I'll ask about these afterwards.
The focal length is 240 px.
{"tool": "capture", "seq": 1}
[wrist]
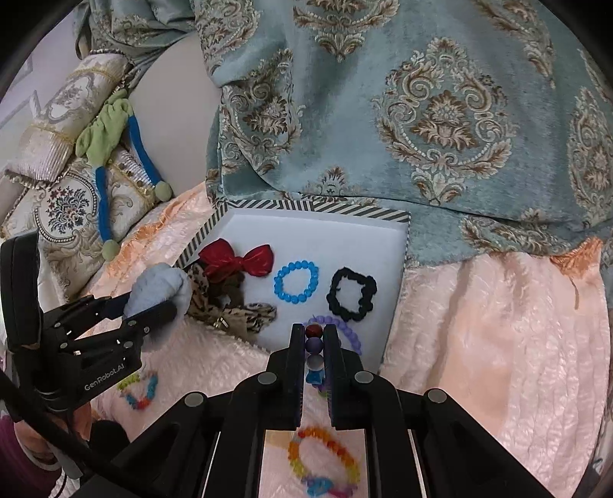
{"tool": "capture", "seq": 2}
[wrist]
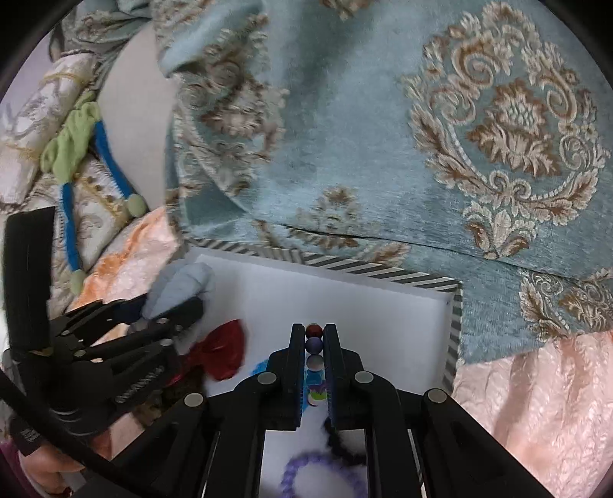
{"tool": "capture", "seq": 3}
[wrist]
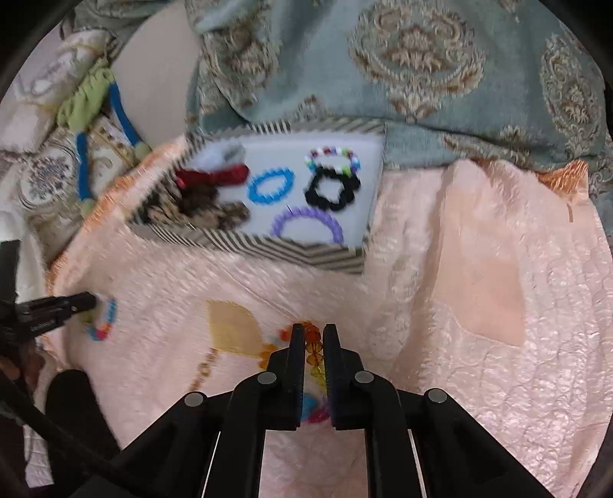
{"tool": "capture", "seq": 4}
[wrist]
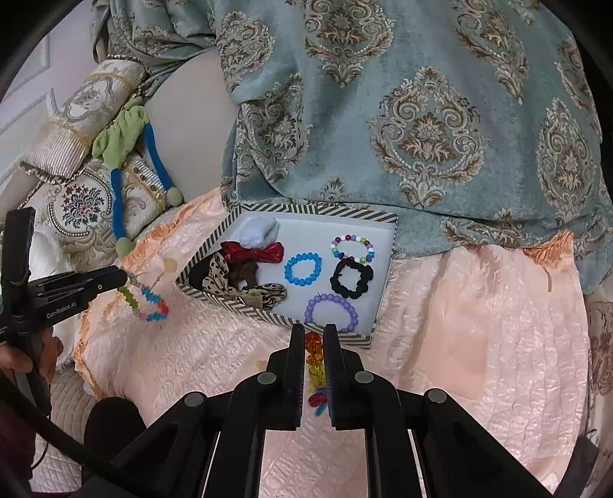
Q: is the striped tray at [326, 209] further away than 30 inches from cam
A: no
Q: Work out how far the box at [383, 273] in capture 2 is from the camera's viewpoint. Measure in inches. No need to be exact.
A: 8 inches
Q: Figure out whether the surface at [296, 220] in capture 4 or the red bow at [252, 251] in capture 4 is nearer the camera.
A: the red bow at [252, 251] in capture 4
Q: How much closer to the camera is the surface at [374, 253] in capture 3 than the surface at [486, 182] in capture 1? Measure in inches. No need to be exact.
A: 2 inches
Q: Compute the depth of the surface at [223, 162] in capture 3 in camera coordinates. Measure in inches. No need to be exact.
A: 11 inches
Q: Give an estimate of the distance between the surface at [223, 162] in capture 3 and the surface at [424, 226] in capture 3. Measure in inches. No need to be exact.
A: 11 inches
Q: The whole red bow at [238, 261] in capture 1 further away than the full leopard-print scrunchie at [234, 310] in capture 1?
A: yes
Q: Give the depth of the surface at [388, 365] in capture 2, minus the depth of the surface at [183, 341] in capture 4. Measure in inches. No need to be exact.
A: -5 inches
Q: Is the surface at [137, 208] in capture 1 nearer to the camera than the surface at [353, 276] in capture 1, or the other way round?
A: the surface at [353, 276] in capture 1
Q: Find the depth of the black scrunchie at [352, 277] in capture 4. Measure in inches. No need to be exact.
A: 13 inches
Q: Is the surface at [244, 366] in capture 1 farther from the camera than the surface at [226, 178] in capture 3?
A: no
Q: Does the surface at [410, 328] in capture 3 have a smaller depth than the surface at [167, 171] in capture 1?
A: yes
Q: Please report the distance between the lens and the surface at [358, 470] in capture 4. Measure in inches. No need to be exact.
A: 6 inches
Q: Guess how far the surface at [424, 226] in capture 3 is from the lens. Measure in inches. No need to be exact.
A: 8 inches
